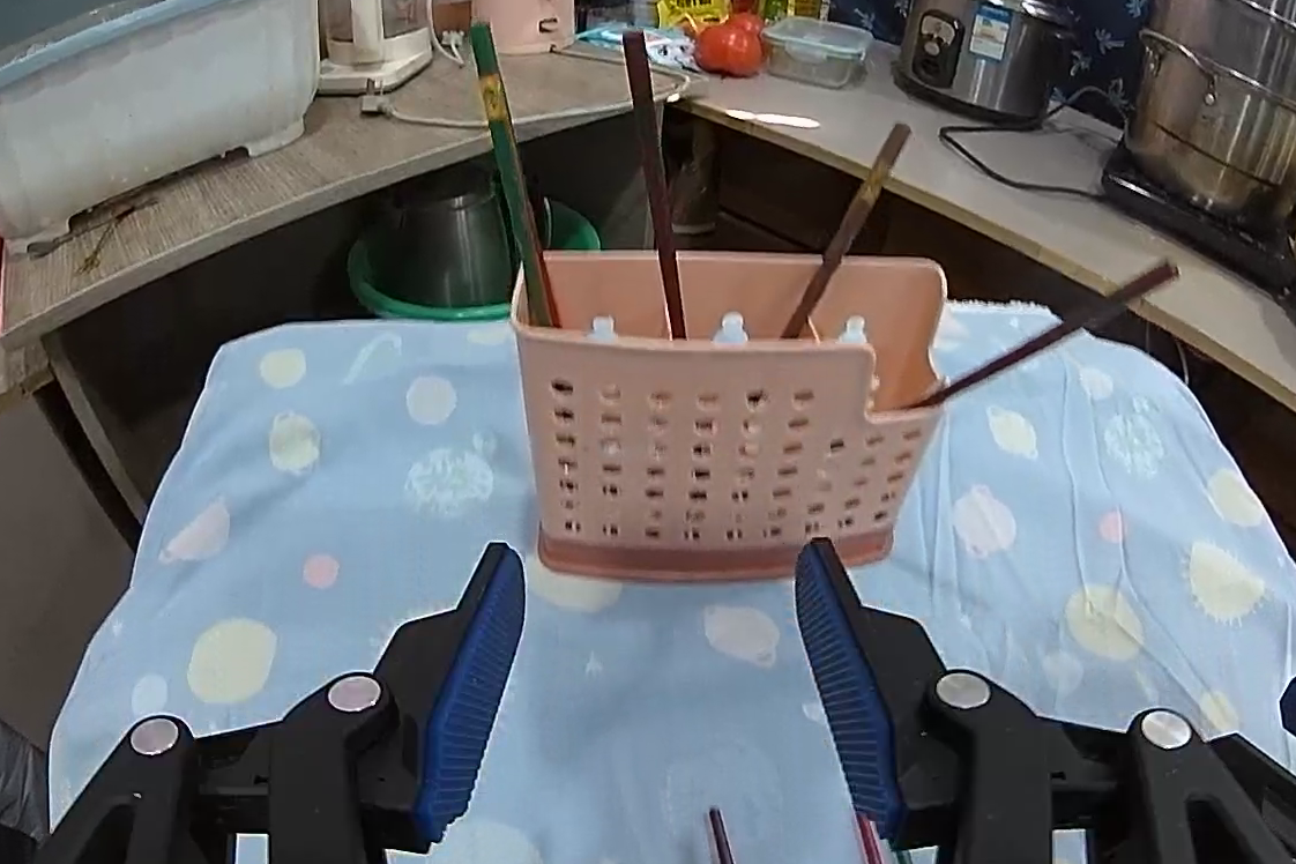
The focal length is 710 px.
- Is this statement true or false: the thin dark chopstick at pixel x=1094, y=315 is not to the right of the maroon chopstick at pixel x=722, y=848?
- False.
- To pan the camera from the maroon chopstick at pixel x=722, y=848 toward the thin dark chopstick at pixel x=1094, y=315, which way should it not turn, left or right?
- Left.
